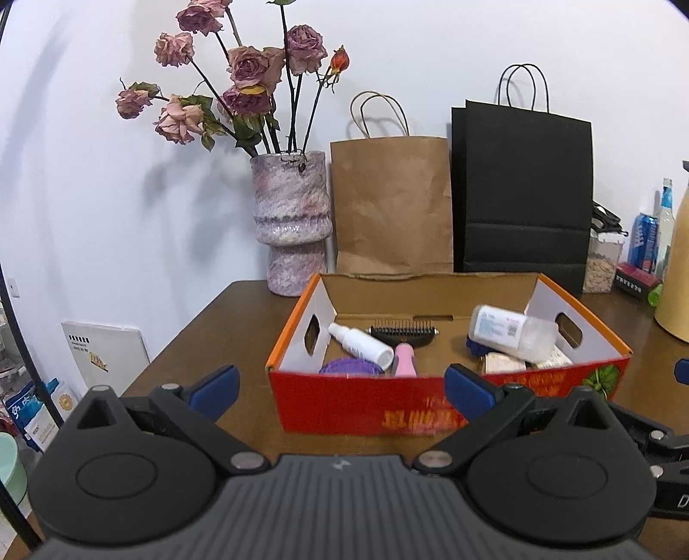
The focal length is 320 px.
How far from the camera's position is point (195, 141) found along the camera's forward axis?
1.868 feet

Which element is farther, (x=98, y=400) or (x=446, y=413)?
(x=446, y=413)

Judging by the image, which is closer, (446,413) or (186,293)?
(446,413)

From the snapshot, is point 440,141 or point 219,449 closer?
point 219,449

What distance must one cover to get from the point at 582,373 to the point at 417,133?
48.2 centimetres

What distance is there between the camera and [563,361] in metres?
0.283

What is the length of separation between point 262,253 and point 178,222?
0.701 ft

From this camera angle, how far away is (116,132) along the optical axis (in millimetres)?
563

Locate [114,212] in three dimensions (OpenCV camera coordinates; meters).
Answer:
(-0.572, -0.187, 0.640)

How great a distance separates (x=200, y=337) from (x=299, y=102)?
446 mm

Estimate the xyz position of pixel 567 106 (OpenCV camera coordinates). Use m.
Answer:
(0.463, -0.372, 0.459)

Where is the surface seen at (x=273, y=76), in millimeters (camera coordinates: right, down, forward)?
(-91, -277, 349)

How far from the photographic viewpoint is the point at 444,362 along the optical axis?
13.69 inches

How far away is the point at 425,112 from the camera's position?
51.1 centimetres

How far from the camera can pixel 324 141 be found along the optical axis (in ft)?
1.811

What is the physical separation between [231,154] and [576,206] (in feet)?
2.141

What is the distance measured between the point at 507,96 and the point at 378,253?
0.405 m

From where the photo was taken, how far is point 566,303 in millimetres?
326

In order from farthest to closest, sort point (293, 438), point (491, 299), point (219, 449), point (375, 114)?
point (375, 114), point (491, 299), point (293, 438), point (219, 449)

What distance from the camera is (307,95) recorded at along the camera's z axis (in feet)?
1.703

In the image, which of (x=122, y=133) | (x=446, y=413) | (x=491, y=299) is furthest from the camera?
(x=122, y=133)

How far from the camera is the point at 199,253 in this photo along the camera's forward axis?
658 millimetres

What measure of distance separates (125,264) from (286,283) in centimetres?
49.2
